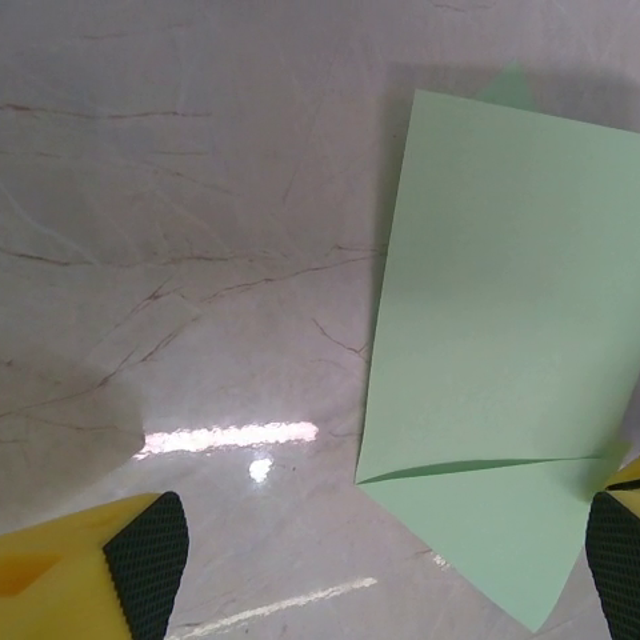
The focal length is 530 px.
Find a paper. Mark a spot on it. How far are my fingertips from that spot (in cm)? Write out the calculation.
Where the fingertips would meet: pixel (384, 519), depth ≈ 9.3 cm
Paper: pixel (540, 234), depth ≈ 15.1 cm
Forward = object depth - fingertip depth = 15.1 - 9.3 = 5.8 cm
Right of the fingertips ≈ 4.5 cm
Down from the fingertips ≈ -6.1 cm
Straight-line distance = √(forward² + right² + down²) = √(5.8² + 4.5² + (-6.1)²) = 9.5 cm
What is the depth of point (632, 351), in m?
0.180
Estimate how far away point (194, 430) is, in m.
0.110
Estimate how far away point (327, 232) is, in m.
0.114
